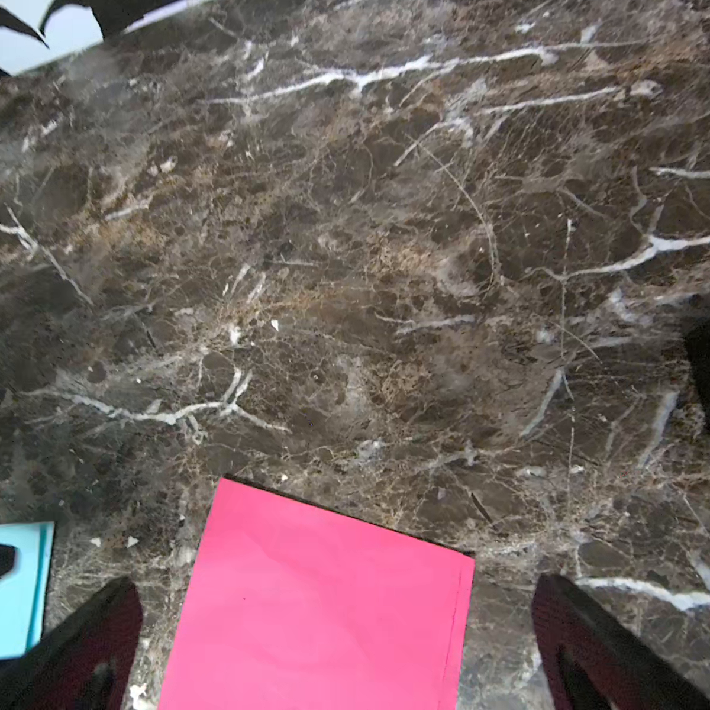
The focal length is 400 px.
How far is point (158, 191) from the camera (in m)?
0.335
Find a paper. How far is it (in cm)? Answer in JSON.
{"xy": [323, 619], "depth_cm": 22.3}
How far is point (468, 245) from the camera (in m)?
0.258
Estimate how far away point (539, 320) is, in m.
0.236
